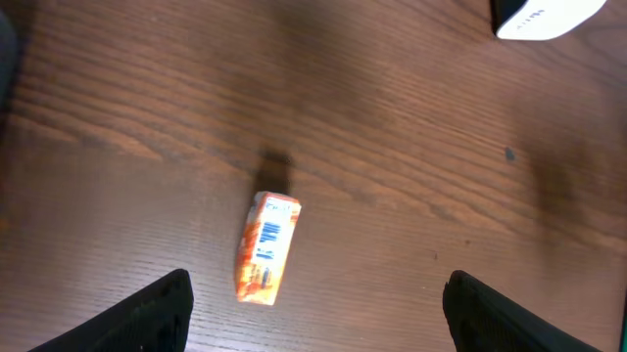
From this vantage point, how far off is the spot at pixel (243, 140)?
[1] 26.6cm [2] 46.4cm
1
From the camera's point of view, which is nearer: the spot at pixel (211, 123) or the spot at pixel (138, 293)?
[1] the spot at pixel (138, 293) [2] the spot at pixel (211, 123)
1
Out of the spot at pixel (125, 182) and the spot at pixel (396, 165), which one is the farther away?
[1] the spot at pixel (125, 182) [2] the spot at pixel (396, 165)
2
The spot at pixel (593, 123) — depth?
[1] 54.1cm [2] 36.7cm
2
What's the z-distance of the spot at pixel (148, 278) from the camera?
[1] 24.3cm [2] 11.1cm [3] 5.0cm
1
